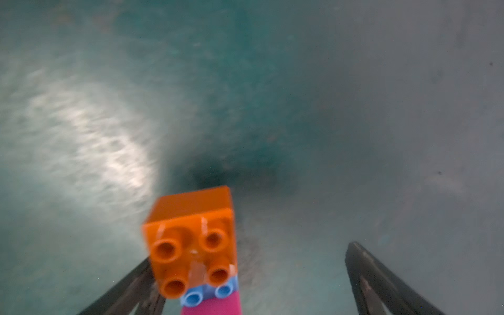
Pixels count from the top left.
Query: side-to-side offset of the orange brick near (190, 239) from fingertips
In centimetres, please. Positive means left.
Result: +2.6
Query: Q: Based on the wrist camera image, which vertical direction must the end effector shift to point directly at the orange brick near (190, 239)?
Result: up
